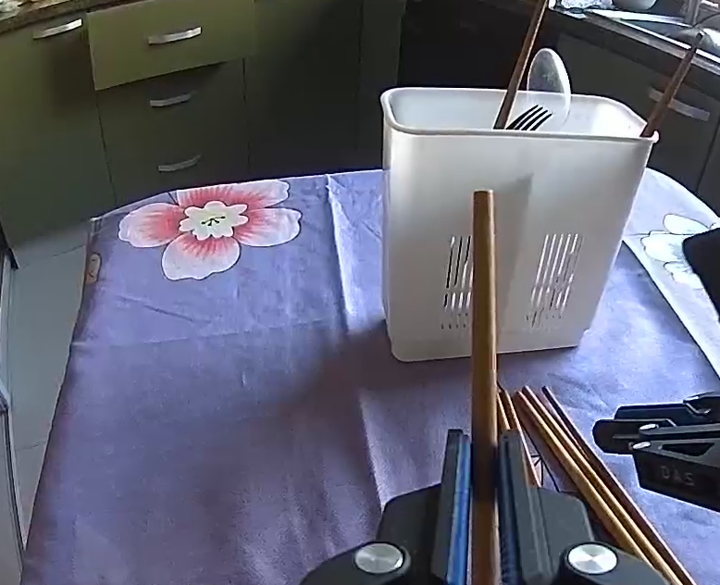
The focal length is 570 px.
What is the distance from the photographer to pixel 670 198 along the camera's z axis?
1.776ft

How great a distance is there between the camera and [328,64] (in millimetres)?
1770

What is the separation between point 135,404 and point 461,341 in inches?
8.24

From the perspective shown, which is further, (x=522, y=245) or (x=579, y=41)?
(x=579, y=41)

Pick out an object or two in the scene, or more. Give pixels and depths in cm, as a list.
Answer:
- white slotted plastic utensil holder [514, 222]: 29.3 cm

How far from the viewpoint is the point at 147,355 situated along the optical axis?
366 millimetres

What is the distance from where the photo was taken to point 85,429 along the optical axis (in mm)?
317

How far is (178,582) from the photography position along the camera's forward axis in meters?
0.243

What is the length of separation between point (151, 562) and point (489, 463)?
0.216 meters

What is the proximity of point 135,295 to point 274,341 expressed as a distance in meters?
0.127

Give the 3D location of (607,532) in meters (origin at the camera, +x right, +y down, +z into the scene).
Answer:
(0.123, 0.125, 0.255)

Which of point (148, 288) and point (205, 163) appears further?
point (205, 163)

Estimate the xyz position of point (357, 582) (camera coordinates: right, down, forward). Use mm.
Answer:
(-2, 42, 76)

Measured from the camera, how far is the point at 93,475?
0.954 ft

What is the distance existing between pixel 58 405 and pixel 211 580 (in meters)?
0.164

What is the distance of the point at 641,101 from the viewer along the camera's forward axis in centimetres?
88.6

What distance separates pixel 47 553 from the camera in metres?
0.250

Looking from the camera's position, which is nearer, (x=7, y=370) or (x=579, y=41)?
(x=579, y=41)
